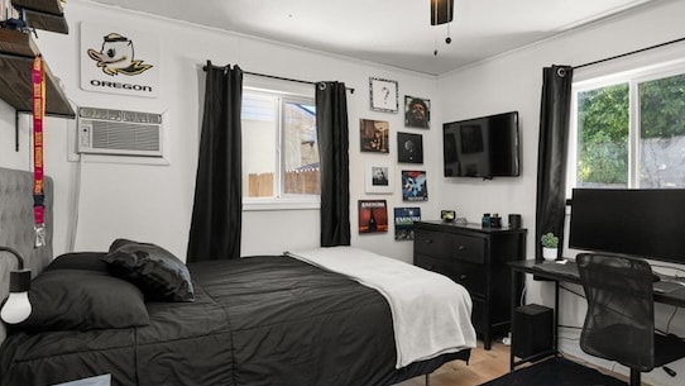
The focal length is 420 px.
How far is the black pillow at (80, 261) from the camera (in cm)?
224.8
